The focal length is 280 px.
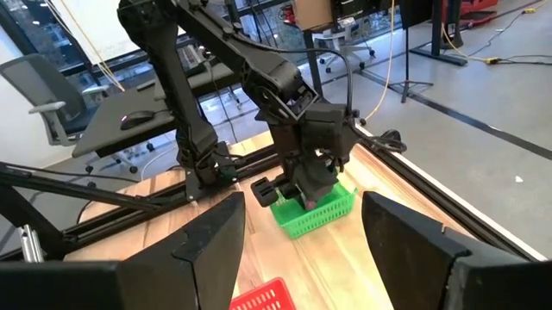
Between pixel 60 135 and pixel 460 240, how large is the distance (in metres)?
2.92

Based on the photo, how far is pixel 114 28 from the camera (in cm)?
261.6

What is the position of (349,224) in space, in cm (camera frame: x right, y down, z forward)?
(12.2, 12.4, 49.7)

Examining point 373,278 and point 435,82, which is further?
point 435,82

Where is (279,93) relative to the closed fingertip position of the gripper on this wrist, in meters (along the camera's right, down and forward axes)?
(-0.014, -0.103, 0.275)

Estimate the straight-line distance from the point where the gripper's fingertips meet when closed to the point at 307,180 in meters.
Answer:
0.33

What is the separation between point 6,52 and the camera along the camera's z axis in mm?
2600

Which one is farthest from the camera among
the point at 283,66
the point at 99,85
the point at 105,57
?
the point at 99,85

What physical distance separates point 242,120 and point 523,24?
131.35 inches

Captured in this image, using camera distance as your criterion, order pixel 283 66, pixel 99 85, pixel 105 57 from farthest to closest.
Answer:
pixel 99 85
pixel 105 57
pixel 283 66

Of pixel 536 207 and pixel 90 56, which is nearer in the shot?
pixel 536 207

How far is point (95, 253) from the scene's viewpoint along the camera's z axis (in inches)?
23.64

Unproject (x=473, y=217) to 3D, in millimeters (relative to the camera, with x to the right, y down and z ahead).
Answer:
(297, 97, 428)

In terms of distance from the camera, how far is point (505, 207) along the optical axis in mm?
1391

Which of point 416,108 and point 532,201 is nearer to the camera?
point 532,201

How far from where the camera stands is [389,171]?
0.58 metres

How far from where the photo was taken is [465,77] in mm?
2527

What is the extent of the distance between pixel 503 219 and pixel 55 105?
3016 mm

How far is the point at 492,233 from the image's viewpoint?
0.40 m

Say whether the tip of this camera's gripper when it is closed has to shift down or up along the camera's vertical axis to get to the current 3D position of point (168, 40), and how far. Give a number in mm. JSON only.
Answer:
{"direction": "up", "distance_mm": 211}

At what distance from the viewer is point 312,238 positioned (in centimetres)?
49.3

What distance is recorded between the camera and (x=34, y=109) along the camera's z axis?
2.10 meters

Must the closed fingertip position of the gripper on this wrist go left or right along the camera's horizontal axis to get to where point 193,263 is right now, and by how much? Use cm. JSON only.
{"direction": "left", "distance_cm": 2.9}

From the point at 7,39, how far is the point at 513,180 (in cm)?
421.6

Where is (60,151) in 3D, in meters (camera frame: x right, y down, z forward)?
(-2.392, -0.028, 2.990)

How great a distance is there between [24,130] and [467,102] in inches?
160.77

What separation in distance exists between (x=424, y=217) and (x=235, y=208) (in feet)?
0.19
